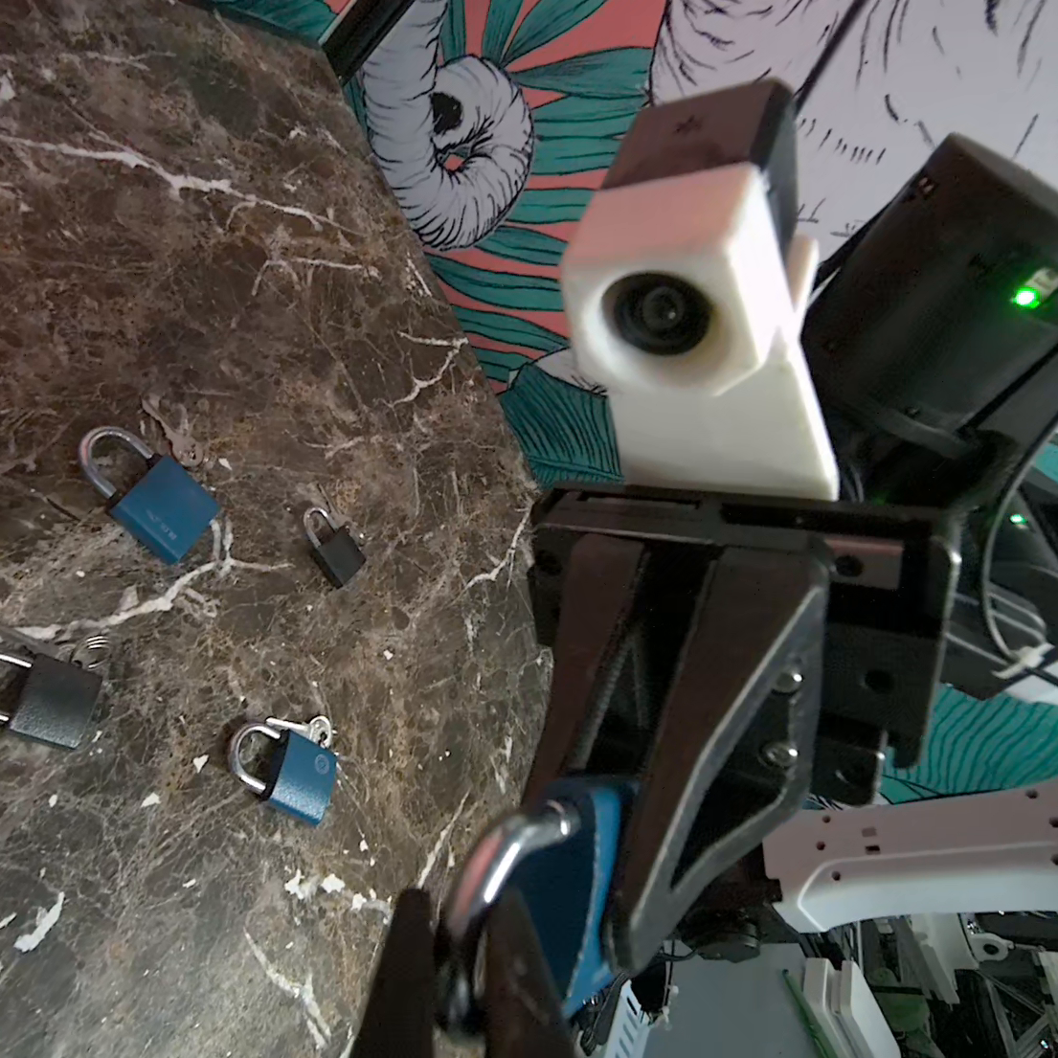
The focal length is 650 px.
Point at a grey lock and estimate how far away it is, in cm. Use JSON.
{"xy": [34, 697], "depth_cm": 26.7}
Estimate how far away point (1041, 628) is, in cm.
22.1
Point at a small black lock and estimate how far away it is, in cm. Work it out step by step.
Position in the image: (334, 544)
Edges: (307, 509), (354, 577)
Size in the image = √((354 − 307)² + (577 − 509)²) = 83 px
Real size ≈ 5.3 cm
Distance = focal length × real size / size in the image = 650 × 5.3 / 83 = 41.5 cm
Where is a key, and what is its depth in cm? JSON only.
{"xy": [176, 443], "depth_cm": 36.9}
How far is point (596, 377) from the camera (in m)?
0.131
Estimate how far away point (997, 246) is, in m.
0.160
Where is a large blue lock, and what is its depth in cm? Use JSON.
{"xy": [162, 504], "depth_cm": 33.3}
